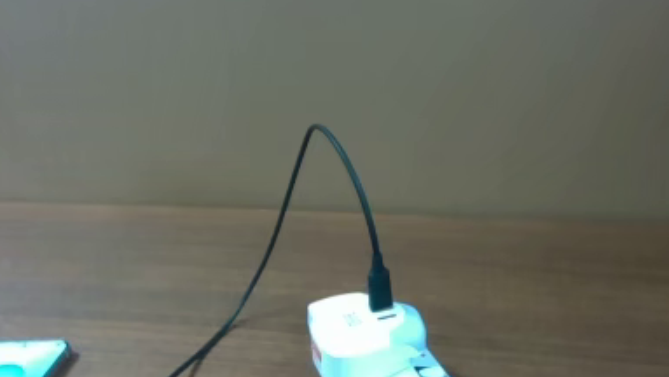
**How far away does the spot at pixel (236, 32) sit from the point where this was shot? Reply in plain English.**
Estimated at 0.601 metres.

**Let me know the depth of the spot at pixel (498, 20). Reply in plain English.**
That's 0.555 metres.

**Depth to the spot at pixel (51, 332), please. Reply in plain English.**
Roughly 0.449 metres from the viewpoint.

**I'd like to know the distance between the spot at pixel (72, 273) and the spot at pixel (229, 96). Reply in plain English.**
The distance is about 0.241 metres.

